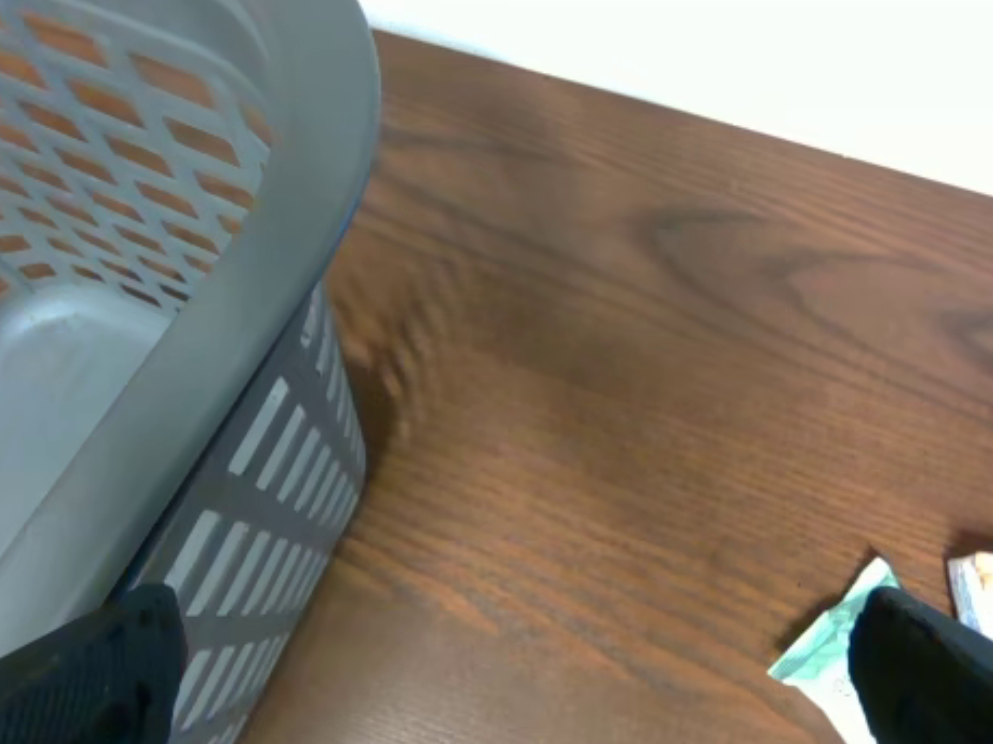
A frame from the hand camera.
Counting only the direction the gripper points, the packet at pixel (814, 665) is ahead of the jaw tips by 18 centimetres.
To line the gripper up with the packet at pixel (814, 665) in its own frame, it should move 15 centimetres right and 21 centimetres down.
